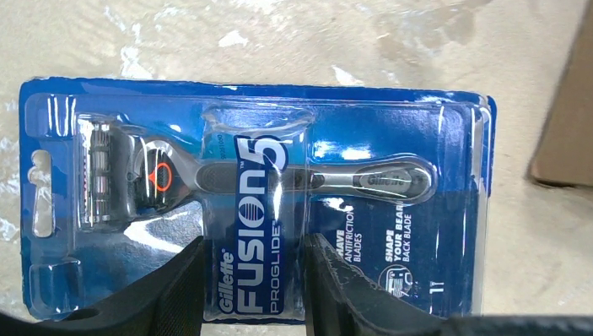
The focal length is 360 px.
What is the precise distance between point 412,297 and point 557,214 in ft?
0.41

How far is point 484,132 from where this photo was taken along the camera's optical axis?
0.529 ft

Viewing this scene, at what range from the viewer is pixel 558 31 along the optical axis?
0.21 metres

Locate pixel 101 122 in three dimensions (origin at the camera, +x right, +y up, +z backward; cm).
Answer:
(-7.7, 1.8, -14.0)

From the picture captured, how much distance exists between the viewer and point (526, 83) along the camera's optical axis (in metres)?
0.21

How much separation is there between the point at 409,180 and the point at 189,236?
0.09 metres

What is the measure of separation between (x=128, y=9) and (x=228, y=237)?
11.7cm

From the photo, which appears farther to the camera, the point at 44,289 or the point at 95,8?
the point at 95,8

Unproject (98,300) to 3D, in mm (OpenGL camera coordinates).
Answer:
(-82, -55, -144)

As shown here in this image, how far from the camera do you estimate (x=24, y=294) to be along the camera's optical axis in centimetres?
14.3

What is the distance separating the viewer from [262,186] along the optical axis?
138 mm

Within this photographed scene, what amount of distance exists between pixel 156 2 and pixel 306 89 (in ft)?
0.28

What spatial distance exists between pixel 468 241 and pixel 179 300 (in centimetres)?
12.8

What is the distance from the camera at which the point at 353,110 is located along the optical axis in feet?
0.50

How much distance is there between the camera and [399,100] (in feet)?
0.51

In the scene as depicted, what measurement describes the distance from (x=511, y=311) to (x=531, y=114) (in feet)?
0.38

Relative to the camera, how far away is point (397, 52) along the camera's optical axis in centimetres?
19.5

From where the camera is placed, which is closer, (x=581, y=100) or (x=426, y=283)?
(x=426, y=283)

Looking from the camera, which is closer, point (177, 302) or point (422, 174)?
point (177, 302)

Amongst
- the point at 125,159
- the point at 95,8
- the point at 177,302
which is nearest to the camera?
the point at 177,302

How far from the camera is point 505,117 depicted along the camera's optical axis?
0.688 feet

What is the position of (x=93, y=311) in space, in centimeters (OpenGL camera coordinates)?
(-4.2, -2.9, -7.1)

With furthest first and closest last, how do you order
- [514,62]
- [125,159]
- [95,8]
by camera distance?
[514,62] → [95,8] → [125,159]
